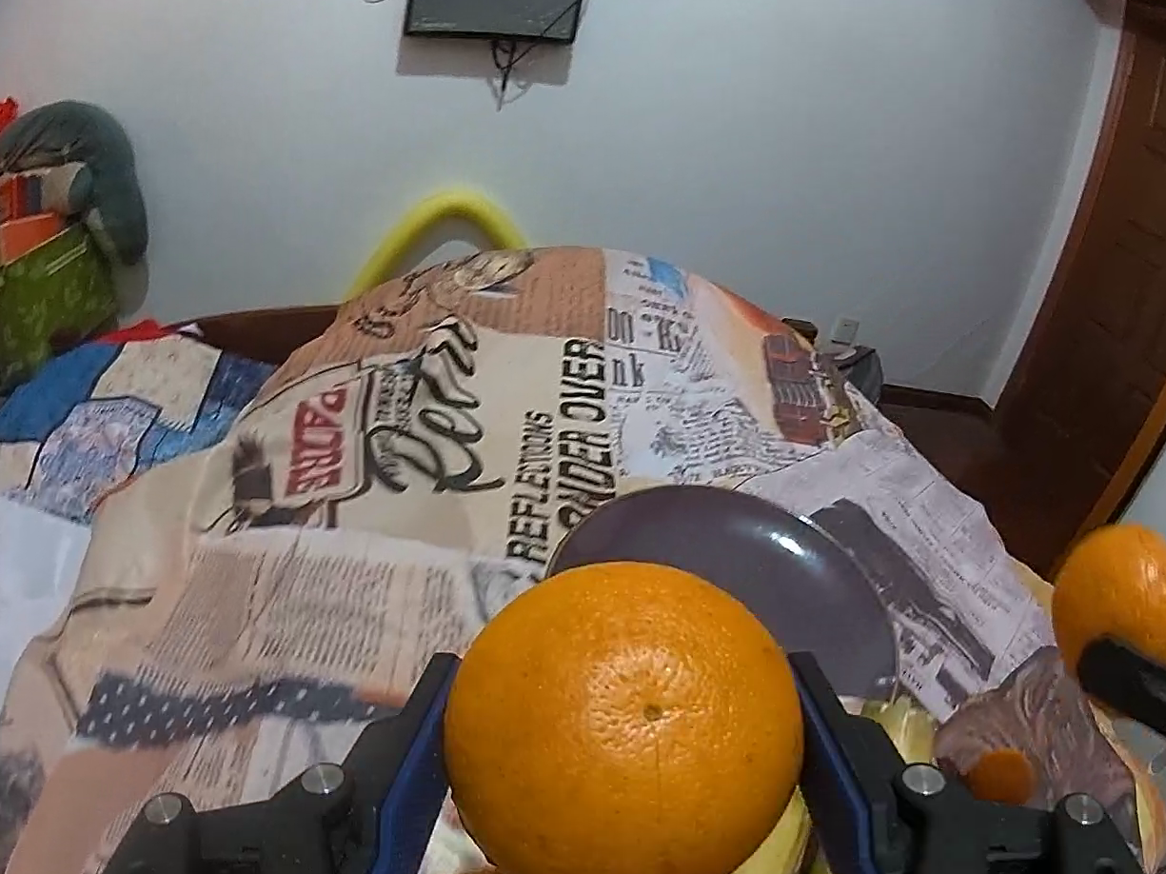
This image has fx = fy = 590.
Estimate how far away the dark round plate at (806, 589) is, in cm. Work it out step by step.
Actual span ≈ 18.6 cm
Opposite edges: (594, 511), (893, 634)
Apparent span = √((893 − 594)² + (634 − 511)²) = 323 px
Depth = focal length × actual span ÷ apparent span = 590 × 18.6 ÷ 323 = 34.0 cm
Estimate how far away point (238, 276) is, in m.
1.199
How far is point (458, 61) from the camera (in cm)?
102.3
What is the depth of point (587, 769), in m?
0.077
